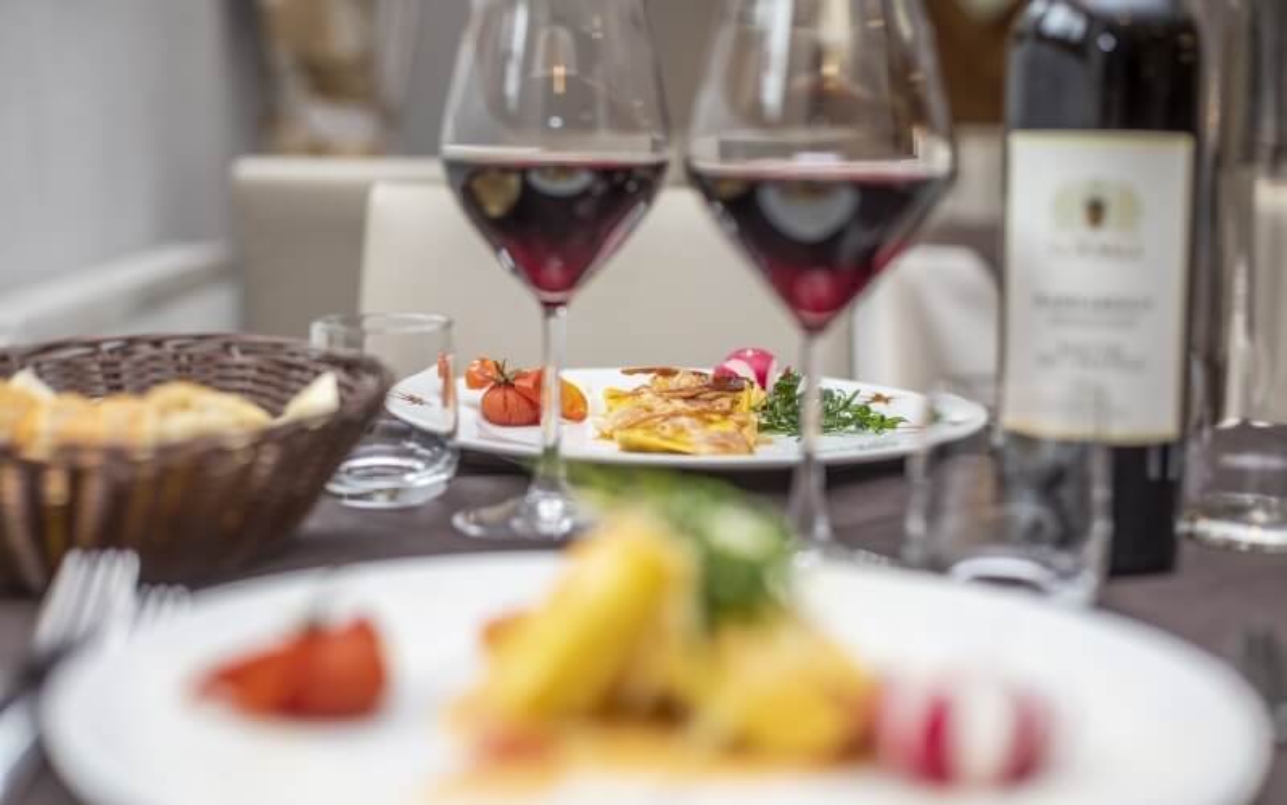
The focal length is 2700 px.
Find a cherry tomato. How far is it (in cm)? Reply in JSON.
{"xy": [308, 675], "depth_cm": 71.3}
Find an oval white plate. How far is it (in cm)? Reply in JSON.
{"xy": [760, 461], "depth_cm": 111.4}
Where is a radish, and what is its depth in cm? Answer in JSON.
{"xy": [962, 731], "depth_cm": 67.6}
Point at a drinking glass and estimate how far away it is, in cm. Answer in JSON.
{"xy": [1014, 509], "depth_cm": 92.2}
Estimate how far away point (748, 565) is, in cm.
71.3
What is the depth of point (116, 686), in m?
0.720
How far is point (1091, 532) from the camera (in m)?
0.907
